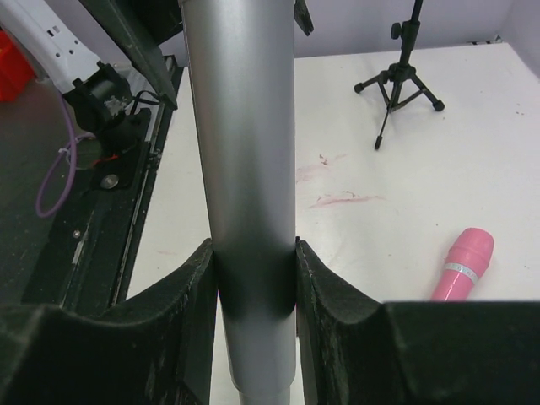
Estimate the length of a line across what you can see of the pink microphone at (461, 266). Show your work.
True size ≈ 4.4 cm
Endpoints: (445, 260), (482, 274)
Size in the image = √((482 - 445)² + (274 - 260)²) = 40 px
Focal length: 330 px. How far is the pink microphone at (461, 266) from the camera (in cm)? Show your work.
Distance = focal length × true size / size in the image = 330 × 4.4 / 40 = 36.3 cm
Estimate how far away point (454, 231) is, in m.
0.45
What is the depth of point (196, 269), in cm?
10.7
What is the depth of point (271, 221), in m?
0.11
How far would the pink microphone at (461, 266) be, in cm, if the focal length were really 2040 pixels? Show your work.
Distance = focal length × true size / size in the image = 2040 × 4.4 / 40 = 224.4 cm
